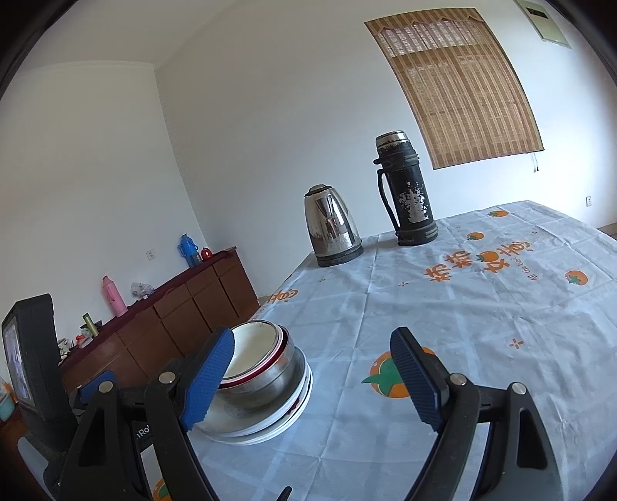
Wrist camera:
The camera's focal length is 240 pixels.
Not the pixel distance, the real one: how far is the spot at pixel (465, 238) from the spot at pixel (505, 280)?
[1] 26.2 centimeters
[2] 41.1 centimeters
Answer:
[1] 26.2 centimeters
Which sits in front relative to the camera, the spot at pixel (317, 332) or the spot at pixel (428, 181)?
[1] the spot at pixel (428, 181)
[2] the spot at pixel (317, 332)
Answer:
[2] the spot at pixel (317, 332)
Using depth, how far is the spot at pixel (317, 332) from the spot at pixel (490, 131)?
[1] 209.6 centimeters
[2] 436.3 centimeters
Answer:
[1] 209.6 centimeters
